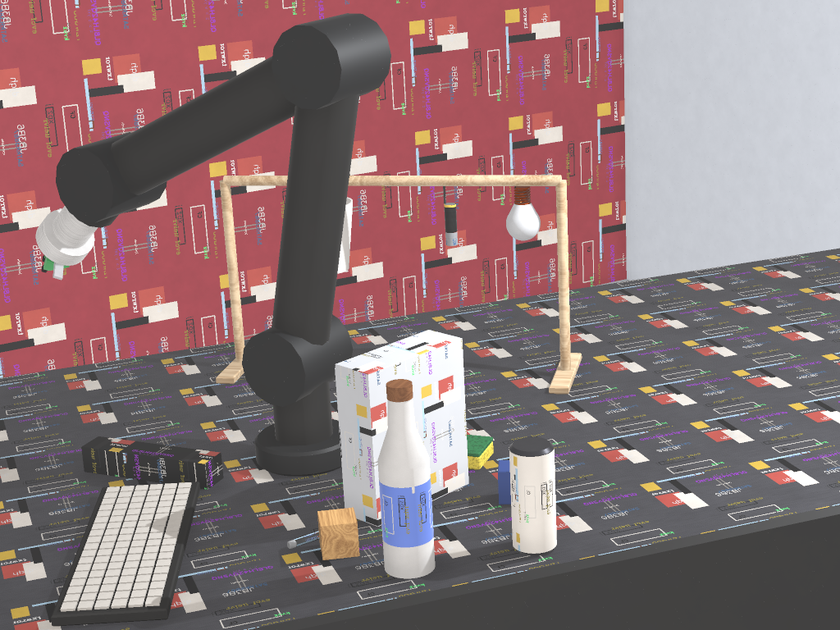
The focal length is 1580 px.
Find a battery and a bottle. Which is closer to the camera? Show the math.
Battery: pixel (450, 224), depth ≈ 241.5 cm
Bottle: pixel (405, 490), depth ≈ 180.2 cm
Comparison: 180.2 < 241.5
Answer: bottle
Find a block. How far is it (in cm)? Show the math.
Location: (338, 533)
Opposite edges: (336, 510), (341, 558)
Apparent size = √((341 − 336)² + (558 − 510)²) = 48 px
Actual size ≈ 5.8 cm
Depth = focal length × actual size / apparent size = 1580 × 5.8 / 48 = 190.9 cm
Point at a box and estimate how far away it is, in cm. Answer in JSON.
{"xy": [432, 415], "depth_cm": 200.9}
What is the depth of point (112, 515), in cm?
200.7
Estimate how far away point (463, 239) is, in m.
5.754
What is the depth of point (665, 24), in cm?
562.8
